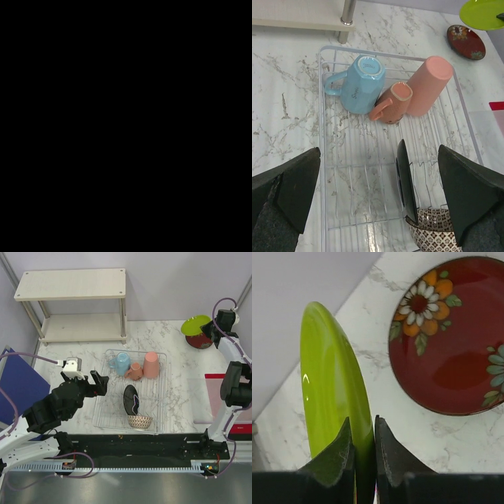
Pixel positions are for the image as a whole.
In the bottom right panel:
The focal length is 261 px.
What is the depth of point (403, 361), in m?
0.31
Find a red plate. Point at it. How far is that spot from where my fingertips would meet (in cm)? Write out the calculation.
Where the fingertips would meet: at (367, 424), depth ≈ 14.9 cm
Red plate: at (469, 336), depth ≈ 26.5 cm
Forward = object depth − fingertip depth = 26.5 − 14.9 = 11.6 cm
Right of the fingertips ≈ 10.2 cm
Down from the fingertips ≈ -7.2 cm
Straight-line distance = √(forward² + right² + down²) = √(11.6² + 10.2² + (-7.2)²) = 17.0 cm
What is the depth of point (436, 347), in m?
0.29
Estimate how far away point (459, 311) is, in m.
0.27
